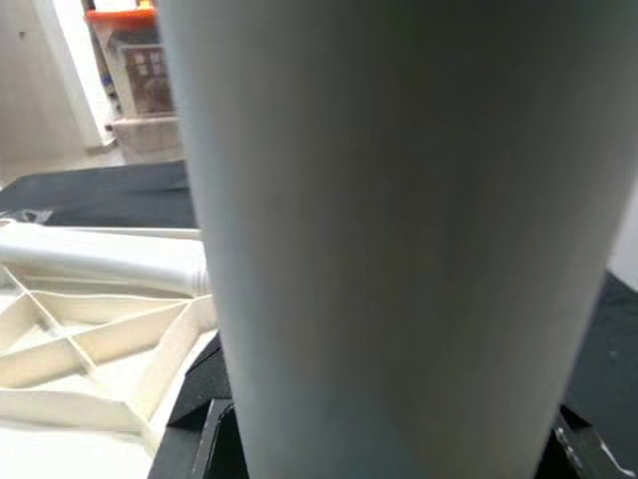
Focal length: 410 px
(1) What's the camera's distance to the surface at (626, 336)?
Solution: approx. 12.5 inches
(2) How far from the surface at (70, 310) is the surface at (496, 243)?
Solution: approx. 15.9 inches
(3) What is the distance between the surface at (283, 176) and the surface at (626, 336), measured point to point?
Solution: approx. 14.9 inches
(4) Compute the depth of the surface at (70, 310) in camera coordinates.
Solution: approx. 14.1 inches
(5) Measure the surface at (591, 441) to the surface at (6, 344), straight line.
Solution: approx. 16.2 inches
